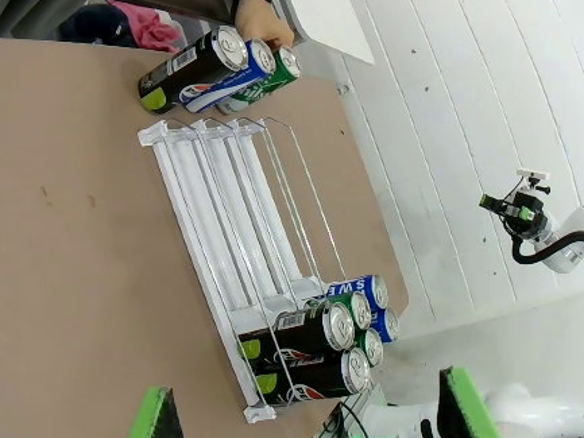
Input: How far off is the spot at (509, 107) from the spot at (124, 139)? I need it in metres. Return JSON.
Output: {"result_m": 1.836}
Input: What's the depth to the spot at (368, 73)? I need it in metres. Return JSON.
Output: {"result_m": 2.180}
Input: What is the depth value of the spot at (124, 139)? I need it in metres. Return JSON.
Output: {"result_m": 0.536}
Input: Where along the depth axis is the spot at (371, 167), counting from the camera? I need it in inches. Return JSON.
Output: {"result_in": 88.5}
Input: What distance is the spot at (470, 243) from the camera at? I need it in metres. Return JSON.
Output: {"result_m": 2.086}
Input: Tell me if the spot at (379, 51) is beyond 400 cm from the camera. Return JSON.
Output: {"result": false}
